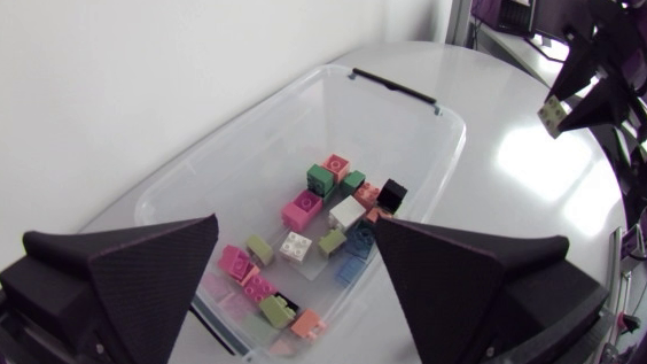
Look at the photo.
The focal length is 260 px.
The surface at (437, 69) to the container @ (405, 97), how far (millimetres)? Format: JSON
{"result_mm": 498}
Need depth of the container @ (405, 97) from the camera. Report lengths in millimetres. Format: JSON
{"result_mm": 264}
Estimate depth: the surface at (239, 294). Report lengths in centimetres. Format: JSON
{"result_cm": 28.6}
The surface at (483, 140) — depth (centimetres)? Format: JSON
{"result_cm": 46.9}
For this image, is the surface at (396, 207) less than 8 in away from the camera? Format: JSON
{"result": false}
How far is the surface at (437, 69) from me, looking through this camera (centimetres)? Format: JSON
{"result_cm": 64.0}
